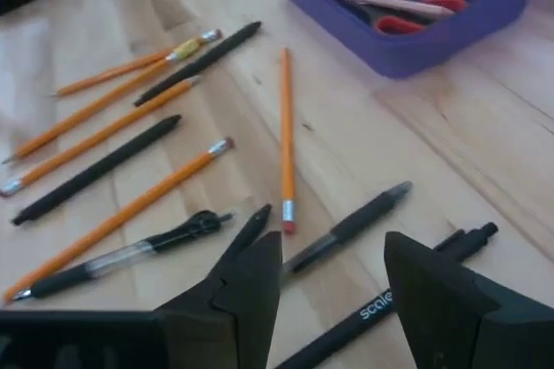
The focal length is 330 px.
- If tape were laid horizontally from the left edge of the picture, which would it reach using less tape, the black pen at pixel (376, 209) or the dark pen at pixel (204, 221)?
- the dark pen
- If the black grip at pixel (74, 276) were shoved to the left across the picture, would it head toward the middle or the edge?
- the edge
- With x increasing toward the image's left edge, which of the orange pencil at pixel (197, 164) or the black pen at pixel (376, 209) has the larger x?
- the orange pencil
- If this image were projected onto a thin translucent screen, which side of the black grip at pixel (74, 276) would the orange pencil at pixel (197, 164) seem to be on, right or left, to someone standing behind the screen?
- left
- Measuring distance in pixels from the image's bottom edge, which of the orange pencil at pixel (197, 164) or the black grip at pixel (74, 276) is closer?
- the black grip
